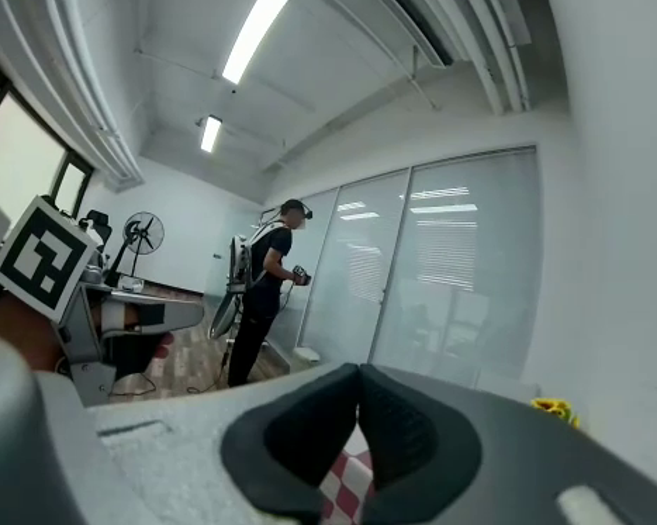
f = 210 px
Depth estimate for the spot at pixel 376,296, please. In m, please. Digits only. 1.76
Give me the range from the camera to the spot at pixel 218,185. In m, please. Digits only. 4.46
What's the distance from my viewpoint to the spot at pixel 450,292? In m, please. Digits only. 1.26
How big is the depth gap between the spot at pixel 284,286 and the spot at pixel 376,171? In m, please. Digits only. 0.87
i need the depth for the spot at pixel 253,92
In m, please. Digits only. 2.60
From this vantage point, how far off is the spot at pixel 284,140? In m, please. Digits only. 3.71
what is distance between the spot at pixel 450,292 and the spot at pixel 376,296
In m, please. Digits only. 0.65
